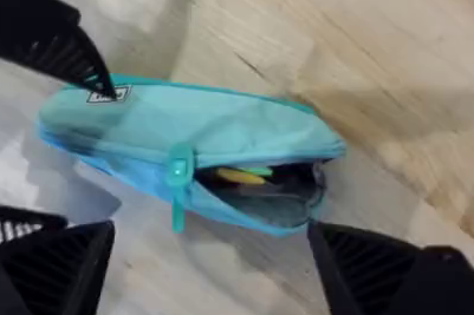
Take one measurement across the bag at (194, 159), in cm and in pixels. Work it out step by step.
True span ≈ 20.9 cm
Edge pixels: (43, 138), (323, 177)
Span in the image = sqrt((323 - 43)^2 + (177 - 138)^2) = 283 px
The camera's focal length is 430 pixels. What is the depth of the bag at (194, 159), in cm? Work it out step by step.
Depth = focal length * true span / span in the image = 430 * 20.9 / 283 = 31.8 cm
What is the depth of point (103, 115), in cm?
32.3
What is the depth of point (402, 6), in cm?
33.4
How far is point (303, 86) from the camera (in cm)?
35.6
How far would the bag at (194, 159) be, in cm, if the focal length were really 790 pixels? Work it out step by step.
Depth = focal length * true span / span in the image = 790 * 20.9 / 283 = 58.3 cm
